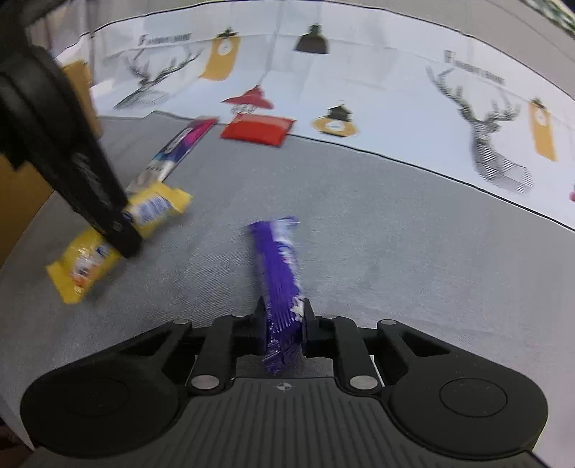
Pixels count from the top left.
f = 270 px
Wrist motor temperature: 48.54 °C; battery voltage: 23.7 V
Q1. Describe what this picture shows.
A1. A black gripper reaches over a grey surface with several small wrapped bars on it, in front of a white cloth printed with deer heads.

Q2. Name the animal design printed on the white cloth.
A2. Deer heads with antlers

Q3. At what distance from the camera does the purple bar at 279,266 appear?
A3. around 15 cm

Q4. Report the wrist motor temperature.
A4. The wrist motor temperature is 48.54 °C.

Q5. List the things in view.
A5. Wrapped bars, a red packet, patterned cloth, grey surface, black gripper

